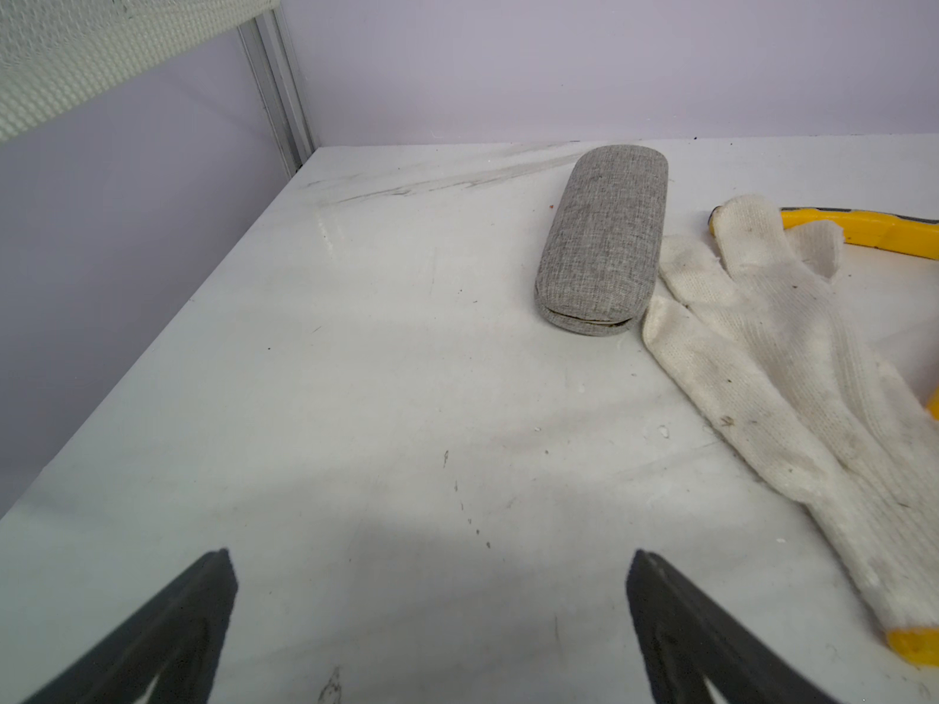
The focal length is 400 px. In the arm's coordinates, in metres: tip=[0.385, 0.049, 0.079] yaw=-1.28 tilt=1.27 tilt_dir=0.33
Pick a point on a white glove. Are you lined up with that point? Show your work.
White glove: at (817, 410)
Where the gripper would land if lowered straight down: (454, 646)
Gap right in the picture ≈ 0.150 m
Gap up in the picture ≈ 0.064 m
Picture right, in the arm's axes = (cos(yaw), sin(yaw)) = (cos(-1.28), sin(-1.28)) = (0.287, -0.958)
Picture up, in the arm's axes = (-sin(yaw), cos(yaw)) = (0.958, 0.287)
Move = gap right · picture right + gap up · picture up = 0.150 · (0.287, -0.958) + 0.064 · (0.958, 0.287) = (0.104, -0.125) m
Target = tip + move = (0.385, 0.049) + (0.104, -0.125) = (0.489, -0.076) m
Distance to move = √(0.104² + (-0.125)²) = 0.163 m
Lined up (within 0.02 m)? 0.163 ≥ 0.02, so no
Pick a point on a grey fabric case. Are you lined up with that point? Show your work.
Grey fabric case: at (596, 277)
Where the gripper would land if lowered straight down: (454, 646)
Gap right in the picture ≈ 0.081 m
Gap up in the picture ≈ 0.133 m
Picture right, in the arm's axes = (cos(yaw), sin(yaw)) = (cos(-1.28), sin(-1.28)) = (0.287, -0.958)
Picture up, in the arm's axes = (-sin(yaw), cos(yaw)) = (0.958, 0.287)
Move = gap right · picture right + gap up · picture up = 0.081 · (0.287, -0.958) + 0.133 · (0.958, 0.287) = (0.151, -0.039) m
Target = tip + move = (0.385, 0.049) + (0.151, -0.039) = (0.536, 0.010) m
Distance to move = √(0.151² + (-0.039)²) = 0.156 m
Lined up (within 0.02 m)? 0.156 ≥ 0.02, so no
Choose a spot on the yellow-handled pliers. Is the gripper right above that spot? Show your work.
Yellow-handled pliers: at (877, 228)
Where the gripper would land if lowered straight down: (454, 646)
Gap right in the picture ≈ 0.249 m
Gap up in the picture ≈ 0.171 m
Picture right, in the arm's axes = (cos(yaw), sin(yaw)) = (cos(-1.28), sin(-1.28)) = (0.287, -0.958)
Picture up, in the arm's axes = (-sin(yaw), cos(yaw)) = (0.958, 0.287)
Move = gap right · picture right + gap up · picture up = 0.249 · (0.287, -0.958) + 0.171 · (0.958, 0.287) = (0.235, -0.189) m
Target = tip + move = (0.385, 0.049) + (0.235, -0.189) = (0.620, -0.140) m
Distance to move = √(0.235² + (-0.189)²) = 0.302 m
Lined up (within 0.02 m)? 0.302 ≥ 0.02, so no
